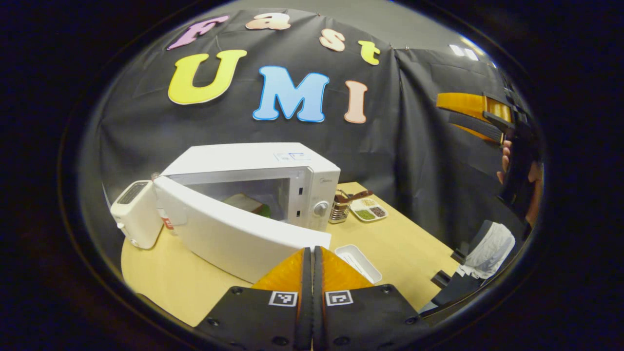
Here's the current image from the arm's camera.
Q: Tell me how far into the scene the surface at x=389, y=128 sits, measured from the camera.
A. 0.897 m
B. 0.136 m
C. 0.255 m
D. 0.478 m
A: A.
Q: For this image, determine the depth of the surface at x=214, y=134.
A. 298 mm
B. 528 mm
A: B.
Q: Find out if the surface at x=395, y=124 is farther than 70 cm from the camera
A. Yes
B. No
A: A.
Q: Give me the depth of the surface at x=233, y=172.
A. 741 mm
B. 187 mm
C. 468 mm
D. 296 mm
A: D.
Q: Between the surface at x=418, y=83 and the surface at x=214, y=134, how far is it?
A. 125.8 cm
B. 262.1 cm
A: A.
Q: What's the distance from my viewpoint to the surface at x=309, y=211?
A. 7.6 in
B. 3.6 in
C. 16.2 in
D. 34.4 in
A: C.
